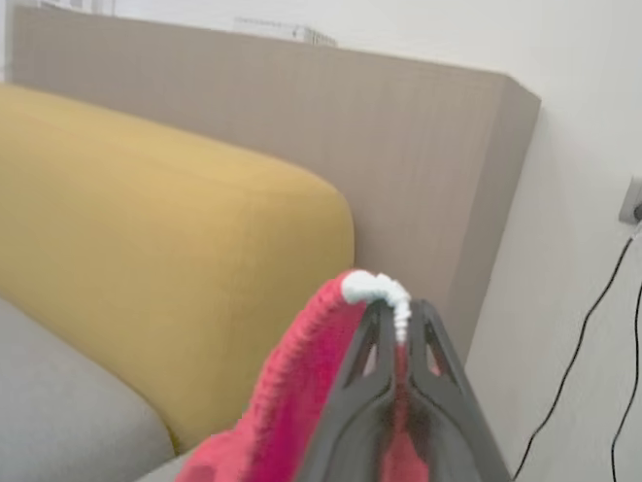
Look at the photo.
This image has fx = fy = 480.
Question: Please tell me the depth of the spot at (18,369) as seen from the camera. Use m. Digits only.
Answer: 0.739

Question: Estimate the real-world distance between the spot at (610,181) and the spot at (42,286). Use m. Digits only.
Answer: 0.995

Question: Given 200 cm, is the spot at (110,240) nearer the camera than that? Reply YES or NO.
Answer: YES

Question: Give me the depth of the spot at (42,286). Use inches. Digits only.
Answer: 32.8

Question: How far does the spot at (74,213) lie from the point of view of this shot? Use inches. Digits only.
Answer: 30.9

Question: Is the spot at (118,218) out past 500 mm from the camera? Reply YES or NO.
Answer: YES

